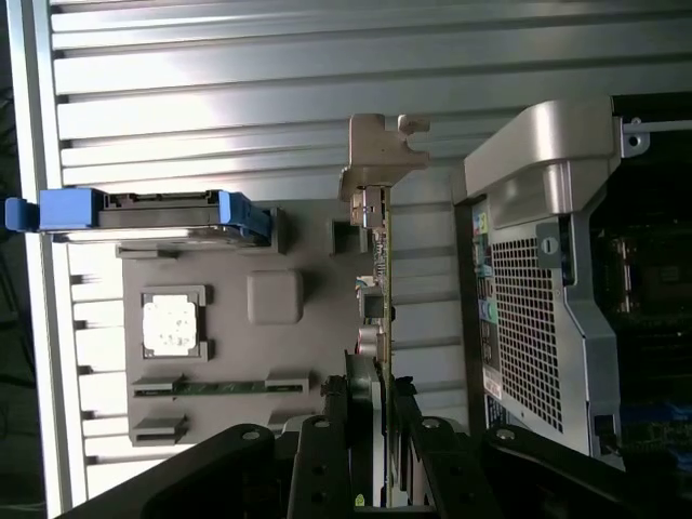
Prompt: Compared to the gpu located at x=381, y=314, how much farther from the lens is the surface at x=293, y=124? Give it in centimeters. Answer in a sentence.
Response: Subtracting the depth of the gpu located at x=381, y=314 from that of the surface at x=293, y=124 gives 21.6 centimeters.

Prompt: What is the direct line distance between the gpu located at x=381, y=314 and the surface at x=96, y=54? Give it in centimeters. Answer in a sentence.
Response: distance from the gpu located at x=381, y=314 to the surface at x=96, y=54 is roughly 38.0 centimeters

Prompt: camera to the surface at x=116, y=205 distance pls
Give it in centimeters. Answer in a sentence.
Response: The camera depth at the surface at x=116, y=205 is 21.8 centimeters.

